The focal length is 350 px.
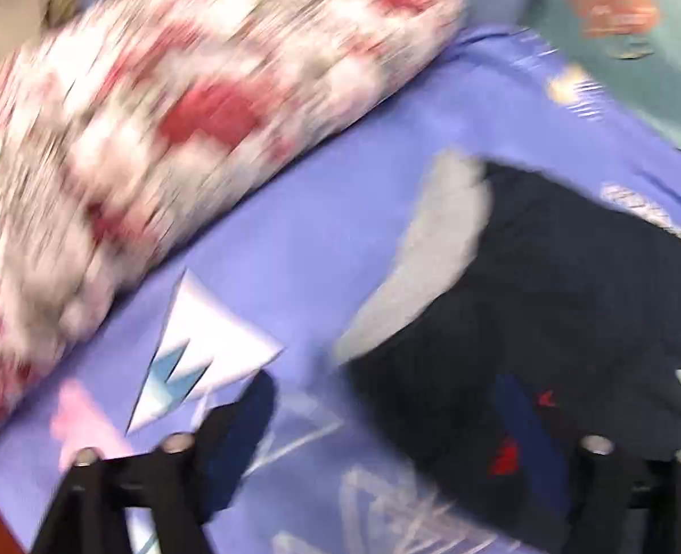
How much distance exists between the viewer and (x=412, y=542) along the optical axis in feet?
0.45

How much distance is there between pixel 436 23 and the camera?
34.3cm

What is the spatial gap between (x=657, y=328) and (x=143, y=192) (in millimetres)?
388

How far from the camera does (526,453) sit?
74 millimetres

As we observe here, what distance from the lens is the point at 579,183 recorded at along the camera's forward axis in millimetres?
310

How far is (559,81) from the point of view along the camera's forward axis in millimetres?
407

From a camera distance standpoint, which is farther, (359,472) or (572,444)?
(359,472)

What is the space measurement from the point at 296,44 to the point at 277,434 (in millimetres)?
287

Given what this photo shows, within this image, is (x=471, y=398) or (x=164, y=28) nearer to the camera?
(x=471, y=398)

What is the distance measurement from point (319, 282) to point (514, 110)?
0.34 m

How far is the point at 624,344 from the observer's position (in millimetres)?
188

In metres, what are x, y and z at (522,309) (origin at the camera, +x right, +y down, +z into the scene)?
(0.114, 0.021, 0.200)

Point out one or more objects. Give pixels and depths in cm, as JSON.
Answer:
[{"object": "grey waistband", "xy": [432, 255], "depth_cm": 23.0}, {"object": "purple sheet", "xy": [330, 238], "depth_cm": 26.0}]

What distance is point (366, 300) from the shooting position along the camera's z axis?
0.23 metres

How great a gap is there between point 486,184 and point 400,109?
17.7cm

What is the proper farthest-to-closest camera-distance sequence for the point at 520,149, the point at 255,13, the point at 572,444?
the point at 520,149
the point at 255,13
the point at 572,444

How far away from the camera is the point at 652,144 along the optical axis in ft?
1.20

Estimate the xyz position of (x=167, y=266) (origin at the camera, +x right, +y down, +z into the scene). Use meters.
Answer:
(-0.122, -0.007, 0.225)
